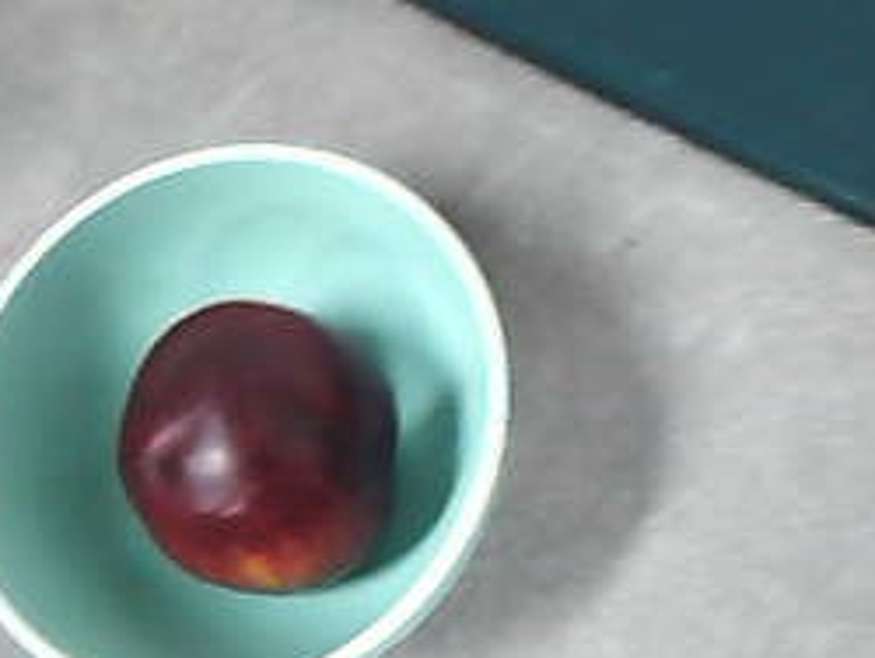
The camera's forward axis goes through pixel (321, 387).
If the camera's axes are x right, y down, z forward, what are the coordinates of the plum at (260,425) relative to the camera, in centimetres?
(-1.2, 0.8, 31.7)

